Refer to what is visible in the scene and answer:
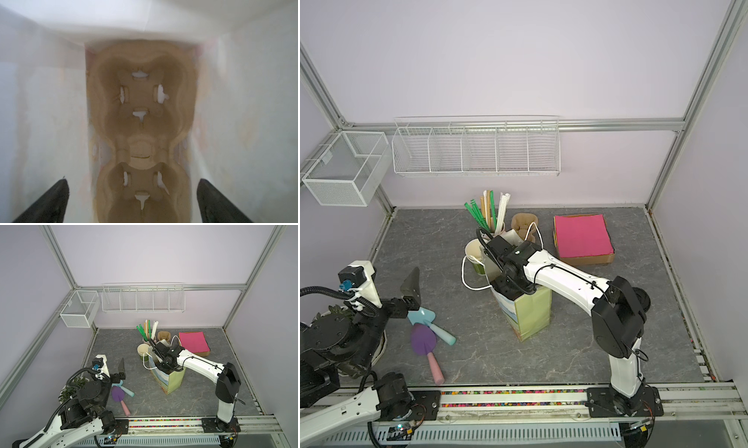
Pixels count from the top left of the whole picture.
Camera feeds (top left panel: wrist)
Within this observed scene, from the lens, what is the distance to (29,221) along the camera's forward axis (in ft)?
0.21

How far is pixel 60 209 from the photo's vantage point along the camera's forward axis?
88mm

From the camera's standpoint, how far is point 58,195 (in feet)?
0.28

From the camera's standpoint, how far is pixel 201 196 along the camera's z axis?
0.09 meters
